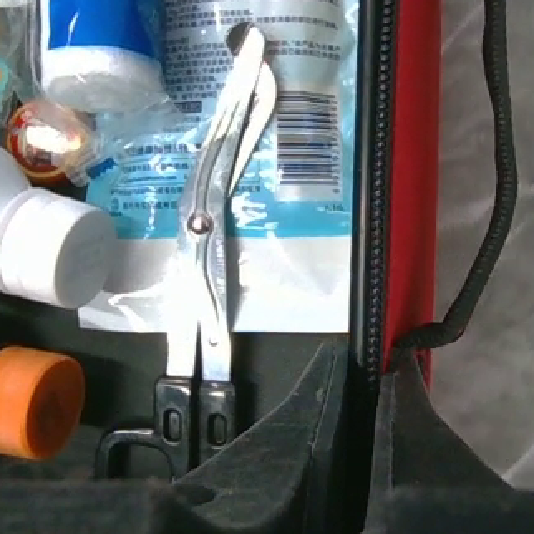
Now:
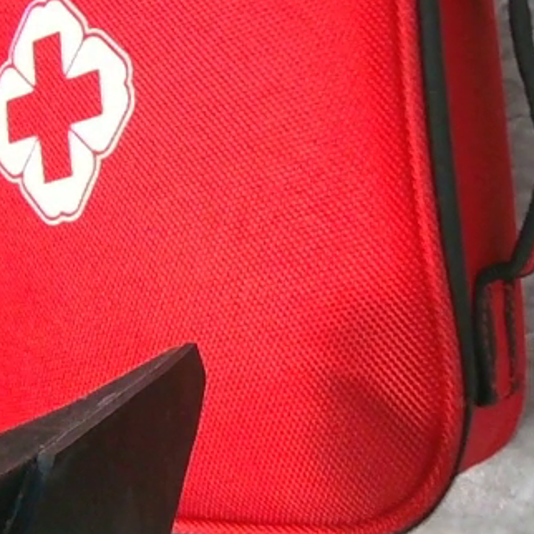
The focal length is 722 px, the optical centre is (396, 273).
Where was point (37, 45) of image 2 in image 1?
out of view
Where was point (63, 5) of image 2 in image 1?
out of view
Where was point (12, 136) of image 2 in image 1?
out of view
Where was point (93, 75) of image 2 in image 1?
out of view
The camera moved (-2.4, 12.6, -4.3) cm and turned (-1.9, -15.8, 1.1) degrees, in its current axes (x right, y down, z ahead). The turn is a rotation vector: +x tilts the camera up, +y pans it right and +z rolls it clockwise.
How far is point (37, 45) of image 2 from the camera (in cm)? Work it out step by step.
Same point in image 1: out of view, so can't triangulate
Estimated depth: about 21.1 cm
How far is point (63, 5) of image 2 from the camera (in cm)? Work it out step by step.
Same point in image 1: out of view, so can't triangulate
Estimated depth: about 20.7 cm
